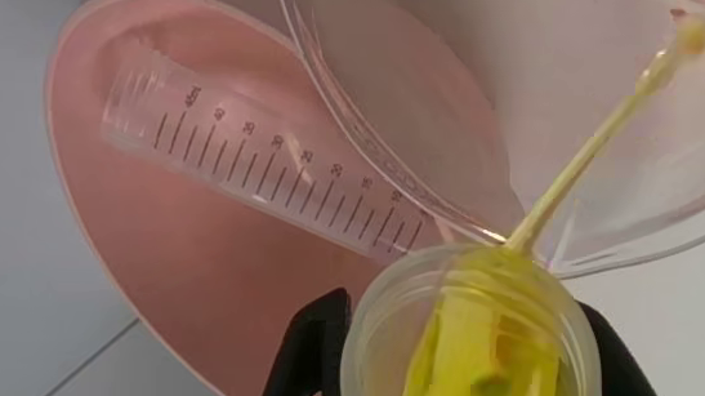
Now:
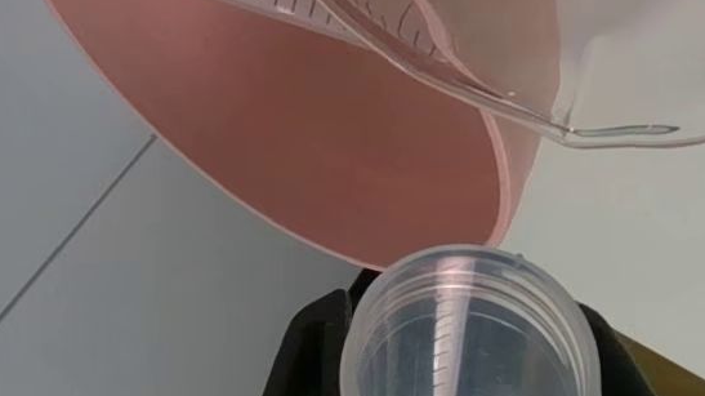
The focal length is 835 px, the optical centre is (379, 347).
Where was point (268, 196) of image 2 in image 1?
[235, 379]
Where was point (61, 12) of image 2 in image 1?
[73, 193]
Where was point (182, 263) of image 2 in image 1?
out of view
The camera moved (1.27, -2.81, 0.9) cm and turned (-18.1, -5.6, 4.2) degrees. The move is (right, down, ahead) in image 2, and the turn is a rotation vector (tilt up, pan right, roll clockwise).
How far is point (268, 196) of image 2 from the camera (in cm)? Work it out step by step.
Same point in image 1: (235, 379)
Lens distortion: small
Corrected for the turn = (235, 379) rotated by (18.1, 5.6, -4.2) degrees = (308, 118)
Parallax in y = 118 - 196 = -78 px
Pixels from centre = 118 - 347 = -229 px
Depth = (focal length * move down - pixels from centre * move ahead) / parallax = (835 * (-2.81) - (-229) * 0.9) / (-78) = (-2346.35 - (-206.1)) / (-78) = -2140.25 / (-78) = 27.4 cm
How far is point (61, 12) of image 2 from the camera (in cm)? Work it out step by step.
Same point in image 1: (73, 193)
Lens distortion: small
Corrected for the turn = (73, 193) rotated by (18.1, 5.6, -4.2) degrees = (113, -73)
Parallax in y = -73 - 12 = -85 px
Pixels from centre = -73 - 347 = -420 px
Depth = (focal length * move down - pixels from centre * move ahead) / parallax = (835 * (-2.81) - (-420) * 0.9) / (-85) = (-2346.35 - (-378)) / (-85) = -1968.35 / (-85) = 23.2 cm
